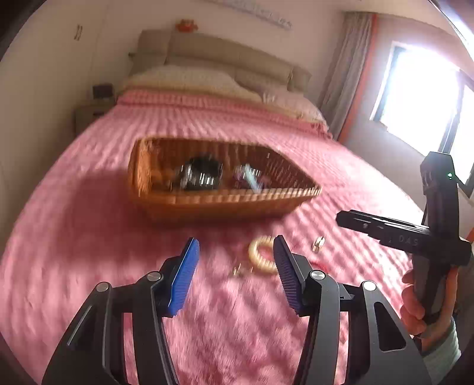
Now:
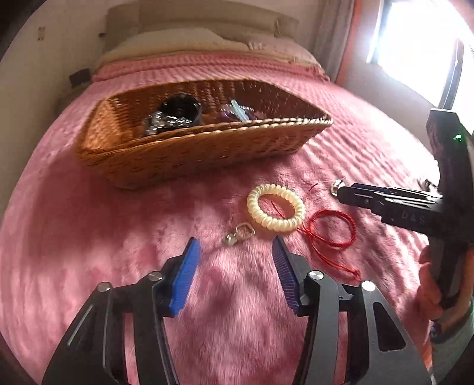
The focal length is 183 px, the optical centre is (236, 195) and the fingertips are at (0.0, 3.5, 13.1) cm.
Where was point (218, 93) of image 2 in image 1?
[234, 153]
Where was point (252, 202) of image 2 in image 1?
[252, 249]
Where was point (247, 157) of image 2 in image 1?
[252, 215]
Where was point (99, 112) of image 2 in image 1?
[140, 153]
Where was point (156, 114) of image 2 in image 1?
[187, 169]
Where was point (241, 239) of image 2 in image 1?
[242, 273]
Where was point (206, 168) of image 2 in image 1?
[220, 219]
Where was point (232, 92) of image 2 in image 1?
[245, 154]
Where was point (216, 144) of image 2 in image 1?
[231, 205]
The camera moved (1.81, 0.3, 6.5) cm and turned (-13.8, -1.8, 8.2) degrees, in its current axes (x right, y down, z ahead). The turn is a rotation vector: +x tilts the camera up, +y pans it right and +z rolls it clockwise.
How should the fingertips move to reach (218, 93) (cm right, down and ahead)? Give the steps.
Same point in image 1: (234, 153)
Lens distortion: too large to triangulate
Estimated depth ≈ 27.0 cm
Right of the camera ≈ -3.1 cm
Down from the camera ≈ -17.2 cm
From the fingertips = (right, down, depth) − fingertips = (-3.1, -17.2, 27.0) − (0.0, 3.5, 13.1) = (-3.1, -20.7, 13.9) cm
Between the fingers? no
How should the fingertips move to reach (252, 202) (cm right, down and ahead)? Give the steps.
Same point in image 1: (252, 249)
Lens distortion: small
Corrected for the turn = (252, 249) rotated by (13.8, 1.8, -8.2) degrees = (261, 201)
Disparity in x = 261 − 252 = 9 px, too small to triangulate
Estimated depth ≈ 16.1 cm
Right of the camera = (x − centre x) × depth / focal length = (252 − 236) × 16.1 / 183 = 1.4 cm
Down from the camera = (y − centre y) × depth / focal length = (202 − 195) × 16.1 / 183 = 0.6 cm
From the fingertips = (right, down, depth) − fingertips = (1.4, 0.6, 16.1) − (0.0, 3.5, 13.1) = (1.4, -2.9, 3.0) cm
Between the fingers? no
